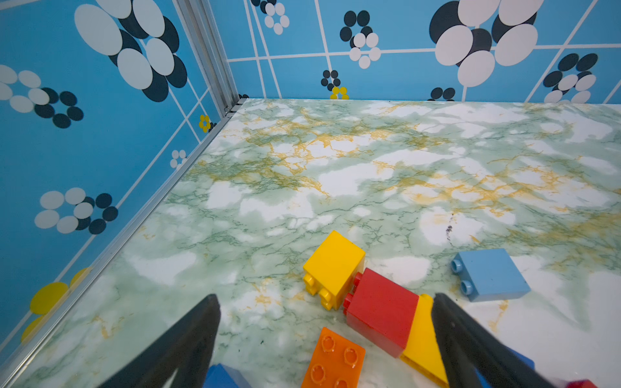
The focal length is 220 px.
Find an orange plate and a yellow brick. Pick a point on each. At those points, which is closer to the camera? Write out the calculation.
Orange plate: pixel (335, 359), depth ~ 14.1 cm
Yellow brick: pixel (334, 265), depth ~ 16.2 cm
Comparison: 14.1 < 16.2
Closer to the camera: orange plate
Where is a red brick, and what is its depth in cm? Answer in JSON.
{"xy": [382, 309], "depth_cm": 14.1}
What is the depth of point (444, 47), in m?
0.375
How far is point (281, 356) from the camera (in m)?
0.153
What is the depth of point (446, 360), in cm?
8.4
